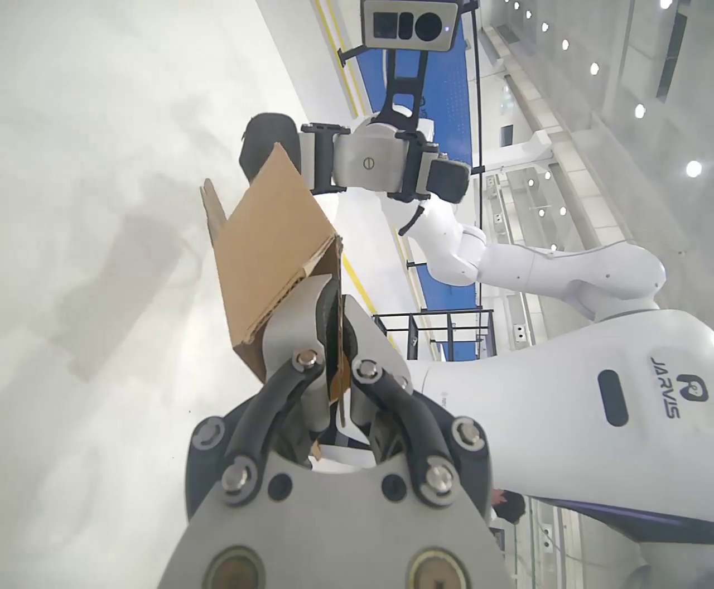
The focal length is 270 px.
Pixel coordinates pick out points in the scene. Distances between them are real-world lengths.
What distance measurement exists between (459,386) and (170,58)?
60.5cm

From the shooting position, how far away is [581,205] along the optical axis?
396.1 centimetres

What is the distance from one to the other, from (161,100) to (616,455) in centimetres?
64.0

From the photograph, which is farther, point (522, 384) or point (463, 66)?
point (463, 66)

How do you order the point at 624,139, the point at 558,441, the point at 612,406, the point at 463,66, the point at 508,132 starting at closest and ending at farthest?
the point at 612,406, the point at 558,441, the point at 463,66, the point at 624,139, the point at 508,132

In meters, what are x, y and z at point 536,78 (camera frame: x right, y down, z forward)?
(3.524, -3.968, 4.440)

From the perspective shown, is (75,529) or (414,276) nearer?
(75,529)

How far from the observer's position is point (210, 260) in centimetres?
31.8

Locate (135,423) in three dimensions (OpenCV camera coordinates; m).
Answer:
(-0.186, 0.112, 0.231)

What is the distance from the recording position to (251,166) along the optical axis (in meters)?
0.184

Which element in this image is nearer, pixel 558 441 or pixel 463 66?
pixel 558 441

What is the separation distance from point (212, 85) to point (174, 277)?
0.847ft

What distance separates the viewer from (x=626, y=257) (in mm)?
400

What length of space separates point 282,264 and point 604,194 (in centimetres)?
574.3

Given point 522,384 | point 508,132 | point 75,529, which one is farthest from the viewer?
point 508,132

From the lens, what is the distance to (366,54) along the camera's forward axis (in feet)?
7.631

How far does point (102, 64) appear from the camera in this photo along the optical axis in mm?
209

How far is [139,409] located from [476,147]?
3566 millimetres

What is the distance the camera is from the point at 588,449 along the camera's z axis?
0.302 meters

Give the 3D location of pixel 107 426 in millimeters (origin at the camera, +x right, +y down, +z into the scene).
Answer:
(-195, 106, 210)

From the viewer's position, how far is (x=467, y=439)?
0.068 meters

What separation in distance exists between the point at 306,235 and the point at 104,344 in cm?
22.1

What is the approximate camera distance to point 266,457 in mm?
64
